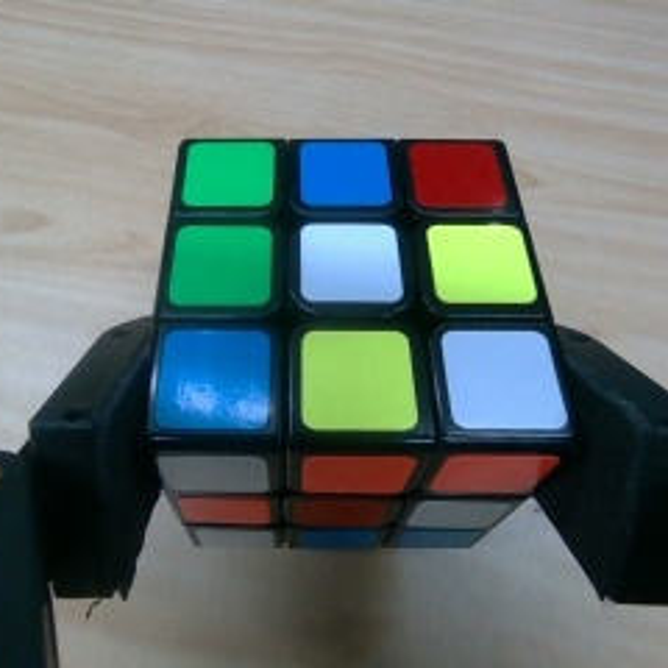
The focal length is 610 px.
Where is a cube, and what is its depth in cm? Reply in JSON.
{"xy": [360, 421], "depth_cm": 7.3}
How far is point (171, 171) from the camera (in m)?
0.220
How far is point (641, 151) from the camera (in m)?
0.226
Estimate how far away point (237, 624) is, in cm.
13.9
